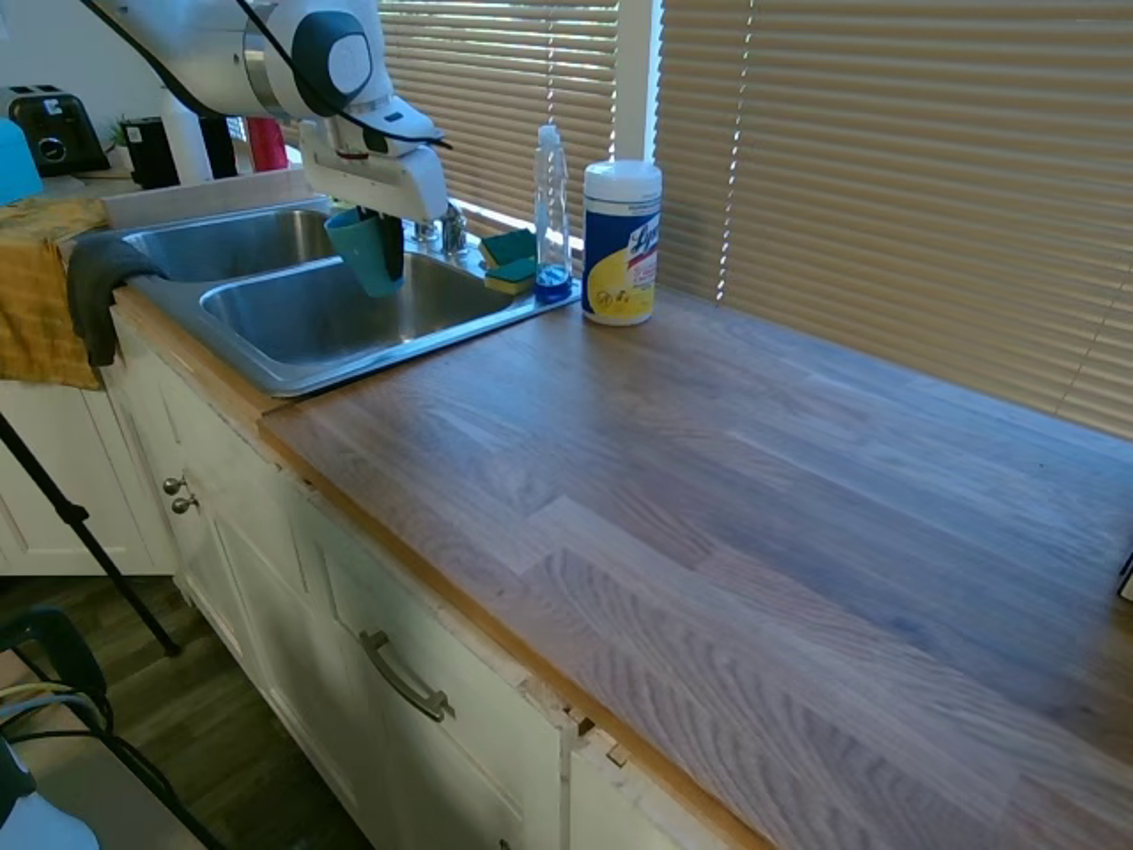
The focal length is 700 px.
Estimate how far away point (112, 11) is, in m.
0.54
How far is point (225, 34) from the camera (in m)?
0.60
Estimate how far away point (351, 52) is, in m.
0.63
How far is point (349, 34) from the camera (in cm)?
62.1
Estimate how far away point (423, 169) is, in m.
0.73
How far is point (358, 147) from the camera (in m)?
0.73
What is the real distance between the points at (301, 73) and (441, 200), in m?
0.20
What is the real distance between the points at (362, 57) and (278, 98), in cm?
8.7
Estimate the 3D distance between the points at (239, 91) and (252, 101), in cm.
1.2
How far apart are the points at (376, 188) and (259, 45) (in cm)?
20.2
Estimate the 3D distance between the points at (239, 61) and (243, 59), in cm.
0.4
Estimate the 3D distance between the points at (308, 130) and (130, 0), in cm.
25.8
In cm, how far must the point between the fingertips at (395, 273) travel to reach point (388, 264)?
2.2
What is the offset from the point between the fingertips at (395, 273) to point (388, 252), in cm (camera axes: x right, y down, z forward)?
0.0, -1.8, -3.6
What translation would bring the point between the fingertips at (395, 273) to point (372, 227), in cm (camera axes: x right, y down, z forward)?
-1.6, -4.5, -4.7
